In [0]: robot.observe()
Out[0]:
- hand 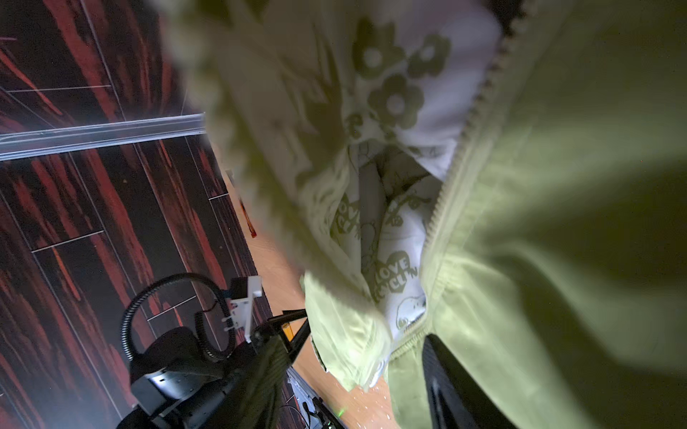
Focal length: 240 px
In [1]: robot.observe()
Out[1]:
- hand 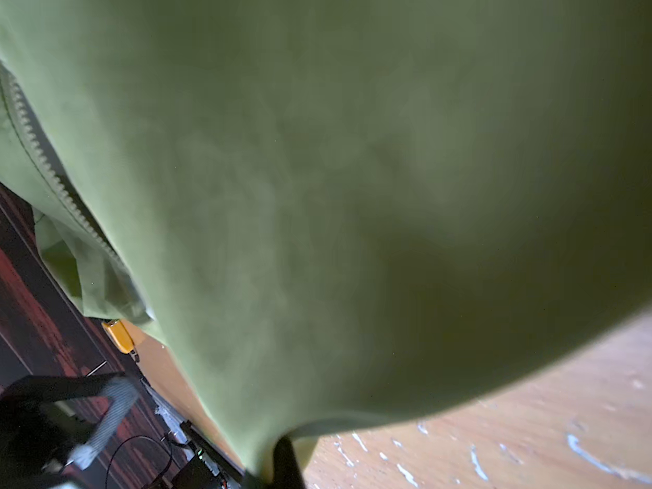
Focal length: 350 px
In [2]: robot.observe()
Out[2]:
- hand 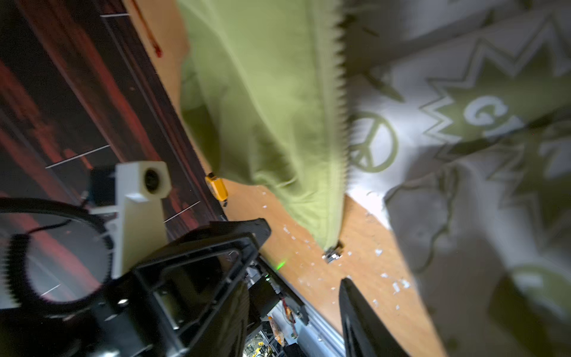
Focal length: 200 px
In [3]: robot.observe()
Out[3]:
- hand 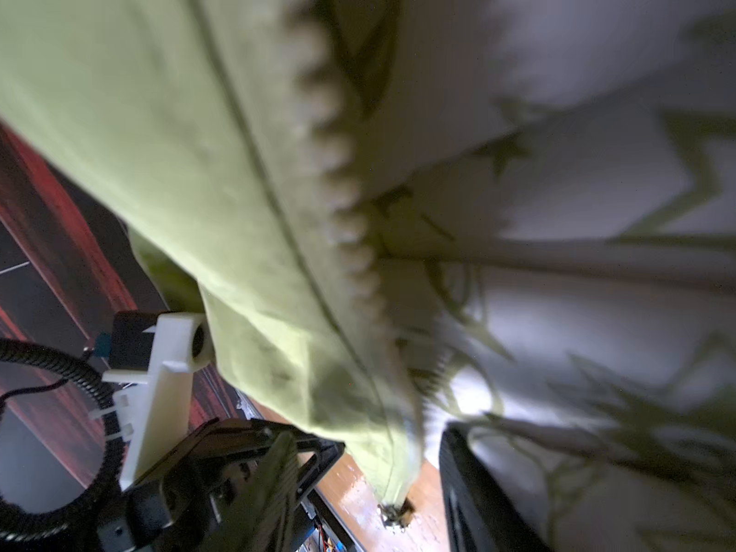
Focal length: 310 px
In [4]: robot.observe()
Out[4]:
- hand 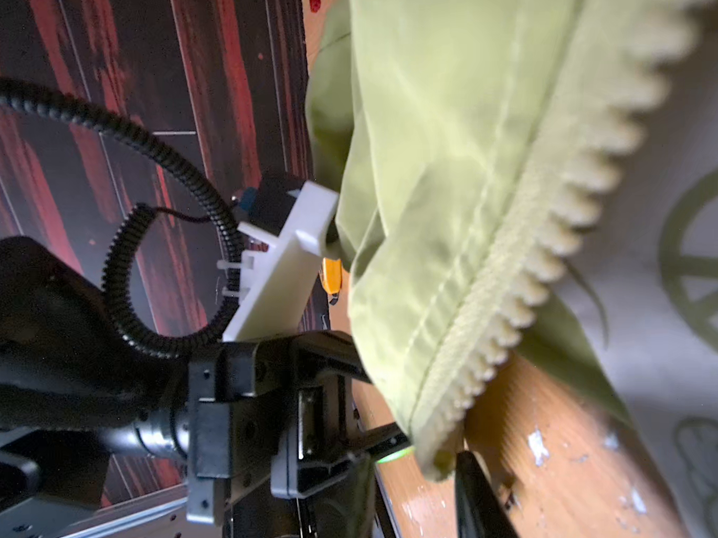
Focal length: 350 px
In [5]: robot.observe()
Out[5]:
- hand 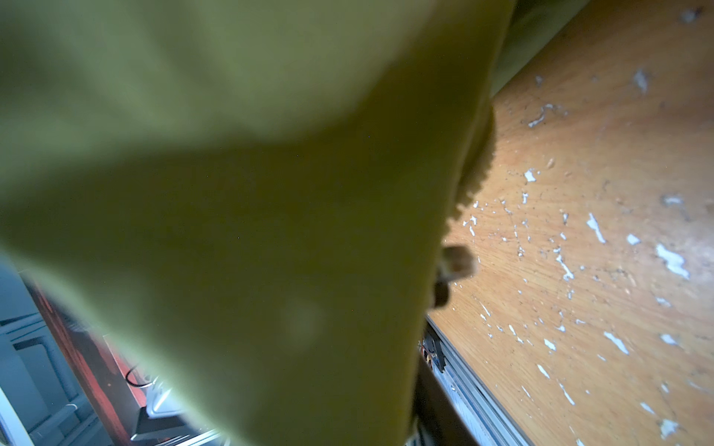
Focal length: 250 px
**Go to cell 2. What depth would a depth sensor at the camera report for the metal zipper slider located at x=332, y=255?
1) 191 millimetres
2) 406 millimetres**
1)

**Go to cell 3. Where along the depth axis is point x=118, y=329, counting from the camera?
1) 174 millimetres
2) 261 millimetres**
1)

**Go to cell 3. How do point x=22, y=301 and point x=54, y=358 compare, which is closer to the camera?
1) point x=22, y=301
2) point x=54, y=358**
2)

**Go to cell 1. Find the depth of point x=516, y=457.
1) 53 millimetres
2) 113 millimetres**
2)

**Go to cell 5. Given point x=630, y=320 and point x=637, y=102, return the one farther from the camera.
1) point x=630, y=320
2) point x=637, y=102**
1)

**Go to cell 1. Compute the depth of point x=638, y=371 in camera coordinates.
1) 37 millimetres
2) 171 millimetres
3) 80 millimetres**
3)

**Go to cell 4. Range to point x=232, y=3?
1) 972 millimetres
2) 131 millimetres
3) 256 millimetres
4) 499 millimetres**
4)

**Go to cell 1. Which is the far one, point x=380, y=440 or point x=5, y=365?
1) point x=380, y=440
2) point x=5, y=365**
2)

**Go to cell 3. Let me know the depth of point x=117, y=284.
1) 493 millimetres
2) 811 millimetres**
1)

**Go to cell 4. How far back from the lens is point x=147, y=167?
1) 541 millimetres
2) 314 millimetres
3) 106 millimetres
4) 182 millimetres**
1)

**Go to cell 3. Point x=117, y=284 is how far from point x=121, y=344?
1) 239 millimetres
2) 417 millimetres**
2)

